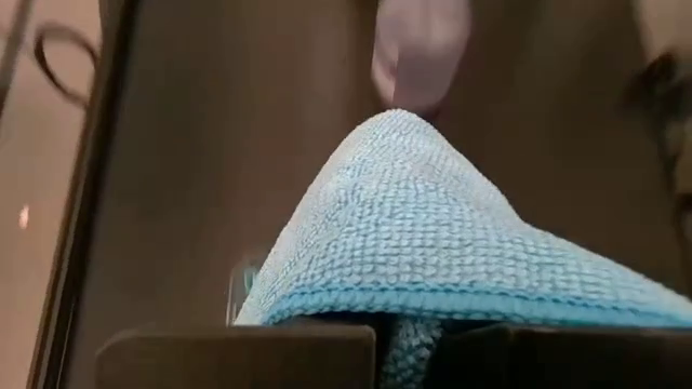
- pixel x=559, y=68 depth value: 48.5 centimeters
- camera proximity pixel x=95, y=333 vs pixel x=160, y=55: pixel x=95, y=333
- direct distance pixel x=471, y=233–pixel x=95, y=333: 49.6 centimeters
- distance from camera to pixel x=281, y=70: 49.4 centimeters
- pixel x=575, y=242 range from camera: 42.4 centimeters
